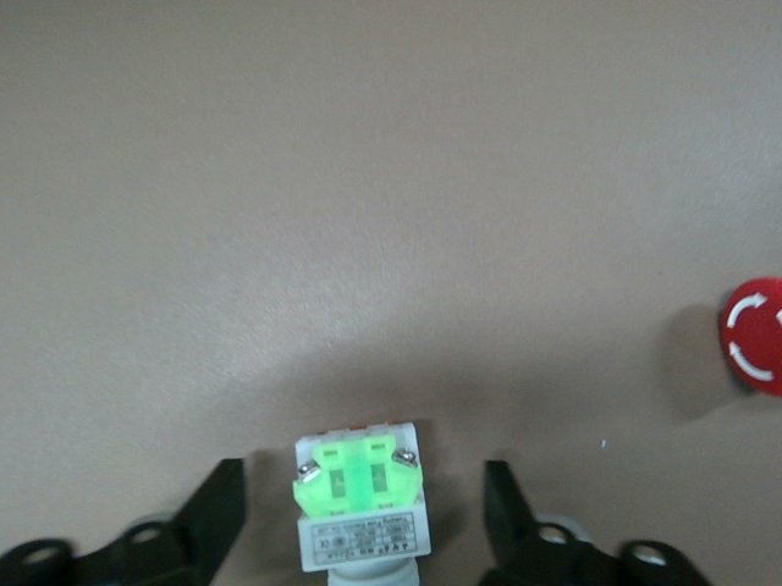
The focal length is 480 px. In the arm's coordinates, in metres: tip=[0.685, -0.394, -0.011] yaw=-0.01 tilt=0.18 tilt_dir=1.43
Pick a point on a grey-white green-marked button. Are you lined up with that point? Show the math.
Grey-white green-marked button: pixel (359, 496)
Going straight down, the gripper lands at: (365, 477)
Error right in the picture ~ 0.000 m
Error up in the picture ~ 0.002 m
Picture right, in the arm's axes = (cos(yaw), sin(yaw)) = (cos(-0.01), sin(-0.01)) = (1.000, -0.010)
Picture up, in the arm's axes = (-sin(yaw), cos(yaw)) = (0.010, 1.000)
Move = error right * picture right + error up * picture up = 0.000 * (1.000, -0.010) + 0.002 * (0.010, 1.000) = (0.000, 0.002) m
Goal = tip + move = (0.685, -0.394) + (0.000, 0.002) = (0.685, -0.392) m
Length of the move = sqrt(0.000**2 + 0.002**2) = 0.002 m
Lined up (within 0.02 m)? 0.002 < 0.02, so yes
